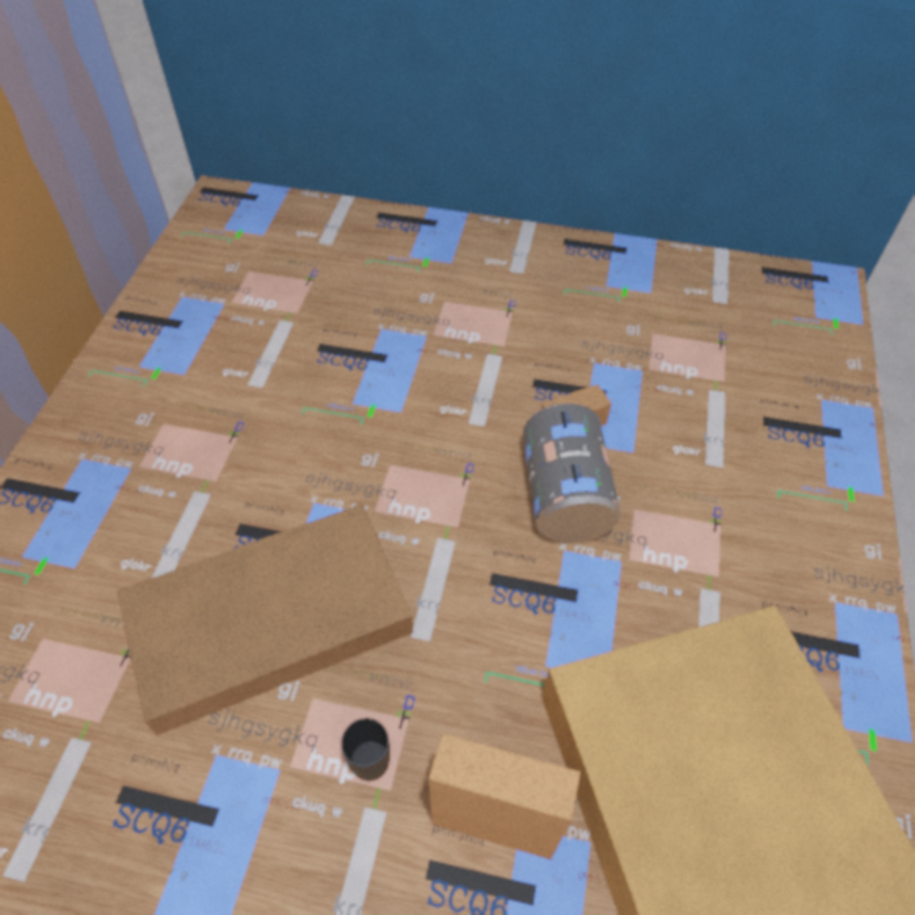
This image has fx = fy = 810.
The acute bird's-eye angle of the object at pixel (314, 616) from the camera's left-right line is 24 deg.
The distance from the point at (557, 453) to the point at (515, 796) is 30.8 cm.
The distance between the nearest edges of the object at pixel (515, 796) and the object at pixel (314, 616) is 12.3 cm.
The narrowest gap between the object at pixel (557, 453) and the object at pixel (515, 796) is 22.1 cm.
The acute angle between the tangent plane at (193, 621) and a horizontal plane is 0 deg.
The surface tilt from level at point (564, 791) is 0 deg.
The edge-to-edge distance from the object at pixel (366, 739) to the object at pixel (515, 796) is 4.1 cm.
